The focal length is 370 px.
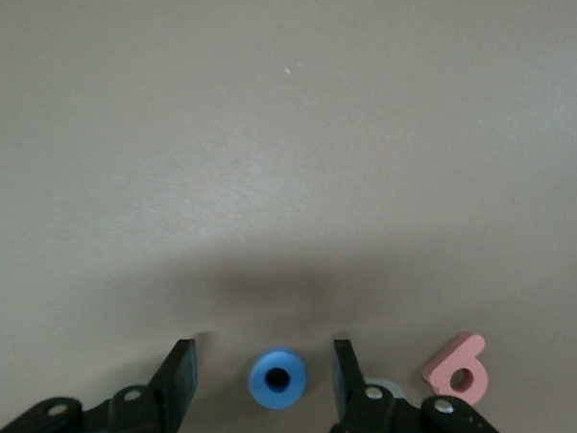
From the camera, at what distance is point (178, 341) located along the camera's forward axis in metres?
0.155

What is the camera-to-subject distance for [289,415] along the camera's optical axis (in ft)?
0.556

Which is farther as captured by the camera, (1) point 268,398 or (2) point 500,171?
(2) point 500,171

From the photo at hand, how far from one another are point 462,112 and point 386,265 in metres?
0.086

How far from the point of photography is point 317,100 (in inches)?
7.04

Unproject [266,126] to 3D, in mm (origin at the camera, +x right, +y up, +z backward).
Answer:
(-10, 43, -176)

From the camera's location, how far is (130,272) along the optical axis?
0.546ft

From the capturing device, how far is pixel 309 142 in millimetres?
177

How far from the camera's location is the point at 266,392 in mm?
162

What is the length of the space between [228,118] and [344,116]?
55 mm

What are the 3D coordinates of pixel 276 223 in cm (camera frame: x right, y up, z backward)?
(-0.6, -0.3, -17.4)

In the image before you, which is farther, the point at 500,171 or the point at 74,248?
the point at 500,171

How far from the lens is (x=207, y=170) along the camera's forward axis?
6.78 inches

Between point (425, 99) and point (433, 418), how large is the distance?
14.3 centimetres

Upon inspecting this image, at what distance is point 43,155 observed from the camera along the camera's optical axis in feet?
0.545

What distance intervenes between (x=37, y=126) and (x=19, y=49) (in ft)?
0.119

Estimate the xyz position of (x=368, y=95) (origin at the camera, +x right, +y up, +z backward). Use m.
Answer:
(0.039, 0.059, -0.181)

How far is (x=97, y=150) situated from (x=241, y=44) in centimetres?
8.3

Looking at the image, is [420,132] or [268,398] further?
[420,132]

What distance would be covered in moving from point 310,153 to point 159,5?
10.0 cm

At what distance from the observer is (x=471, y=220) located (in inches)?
7.18
